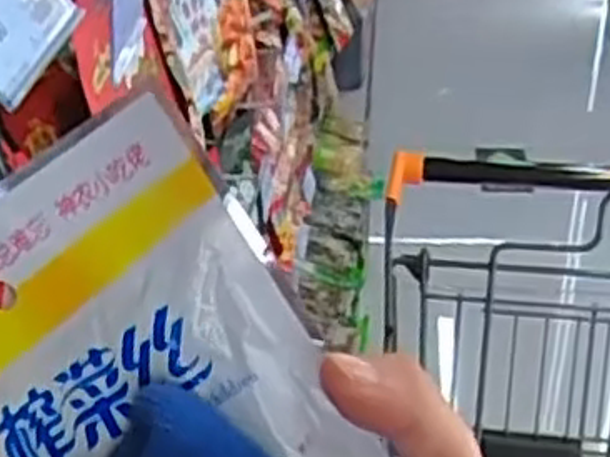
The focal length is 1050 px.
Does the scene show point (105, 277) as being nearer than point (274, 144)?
Yes

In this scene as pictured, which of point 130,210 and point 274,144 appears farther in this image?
point 274,144

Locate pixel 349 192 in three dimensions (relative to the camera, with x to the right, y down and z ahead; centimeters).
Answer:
(10.6, -8.7, 261.7)

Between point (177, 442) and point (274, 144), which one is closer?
point (177, 442)

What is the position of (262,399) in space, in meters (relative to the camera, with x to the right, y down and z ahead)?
(-0.010, 0.040, 0.247)

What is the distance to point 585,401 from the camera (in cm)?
108.4

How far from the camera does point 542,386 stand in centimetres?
109.0

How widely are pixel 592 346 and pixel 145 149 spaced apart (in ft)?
2.973

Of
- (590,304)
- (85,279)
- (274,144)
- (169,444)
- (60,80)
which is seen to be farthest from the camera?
(274,144)

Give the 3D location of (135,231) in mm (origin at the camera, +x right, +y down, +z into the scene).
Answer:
(-40, 1, 248)

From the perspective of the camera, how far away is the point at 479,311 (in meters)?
1.079

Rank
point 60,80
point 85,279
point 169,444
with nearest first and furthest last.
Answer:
point 169,444 → point 85,279 → point 60,80

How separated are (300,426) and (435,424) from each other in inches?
1.25

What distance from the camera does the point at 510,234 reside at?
1141 mm

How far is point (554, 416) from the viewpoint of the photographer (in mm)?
1090

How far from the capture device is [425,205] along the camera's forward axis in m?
1.131

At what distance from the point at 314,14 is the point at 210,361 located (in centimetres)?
199.0

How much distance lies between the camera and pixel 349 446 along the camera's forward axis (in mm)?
252

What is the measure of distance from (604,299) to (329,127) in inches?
70.23

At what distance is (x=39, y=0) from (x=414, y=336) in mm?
801

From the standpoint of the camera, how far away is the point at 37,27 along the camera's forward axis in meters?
0.322

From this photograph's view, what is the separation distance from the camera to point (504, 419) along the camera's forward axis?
1.095 meters

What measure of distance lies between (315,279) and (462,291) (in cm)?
114.4
